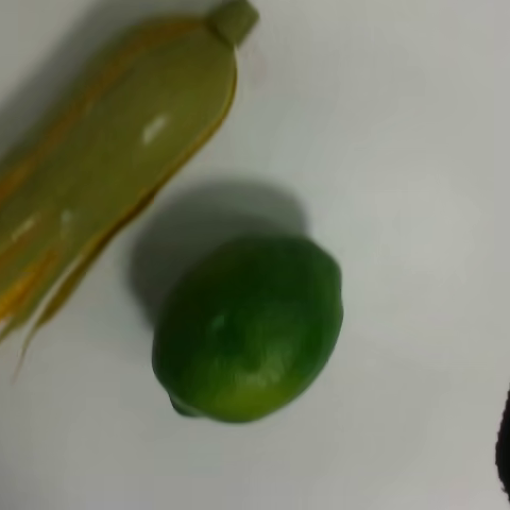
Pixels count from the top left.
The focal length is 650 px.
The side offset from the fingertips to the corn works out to 50 millimetres left.
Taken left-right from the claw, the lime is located 9 millimetres right.
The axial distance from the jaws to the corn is 113 millimetres.
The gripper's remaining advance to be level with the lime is 97 millimetres.
